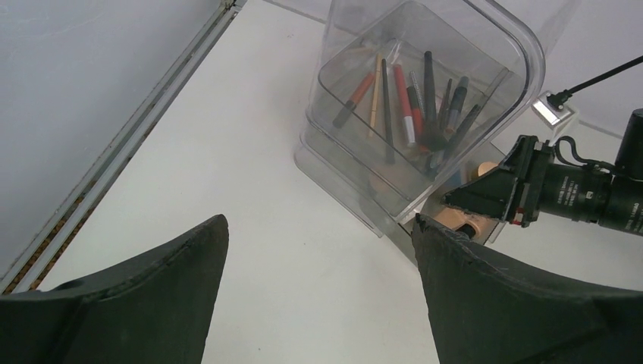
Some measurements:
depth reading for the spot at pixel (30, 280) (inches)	15
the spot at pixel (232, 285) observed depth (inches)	15
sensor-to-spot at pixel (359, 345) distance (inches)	15
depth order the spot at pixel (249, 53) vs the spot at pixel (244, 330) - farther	spot at pixel (249, 53)
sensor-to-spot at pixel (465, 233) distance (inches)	18
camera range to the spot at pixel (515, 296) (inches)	3
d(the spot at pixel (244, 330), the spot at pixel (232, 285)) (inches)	2
